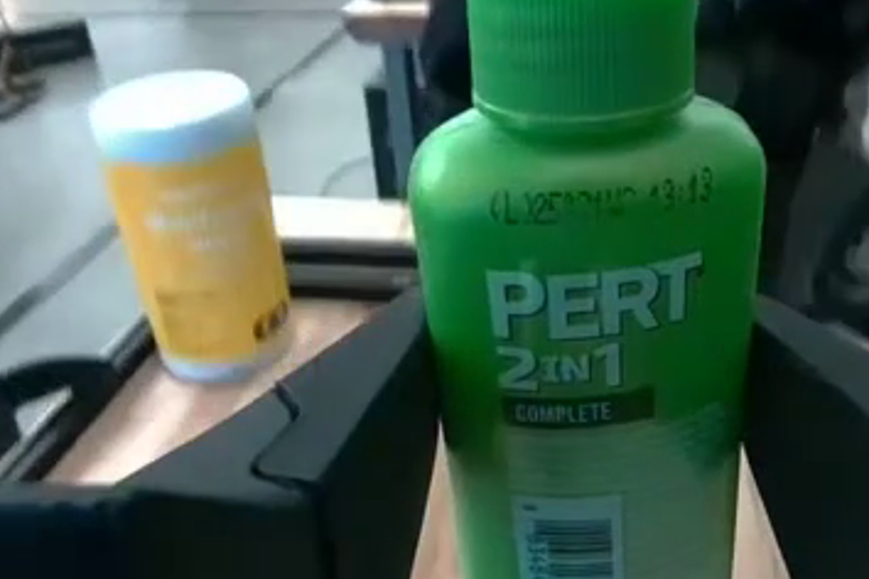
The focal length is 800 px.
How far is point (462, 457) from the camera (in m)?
0.095
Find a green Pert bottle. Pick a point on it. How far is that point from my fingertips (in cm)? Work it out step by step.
Where the fingertips would meet: at (587, 343), depth ≈ 11.0 cm
Green Pert bottle: at (587, 185), depth ≈ 7.7 cm
Forward = object depth − fingertip depth = 7.7 − 11.0 = -3.3 cm
Right of the fingertips ≈ -0.3 cm
Down from the fingertips ≈ -2.1 cm
Straight-line distance = √(forward² + right² + down²) = √((-3.3)² + (-0.3)² + (-2.1)²) = 3.9 cm
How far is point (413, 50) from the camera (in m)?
1.755
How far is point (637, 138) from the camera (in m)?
0.079
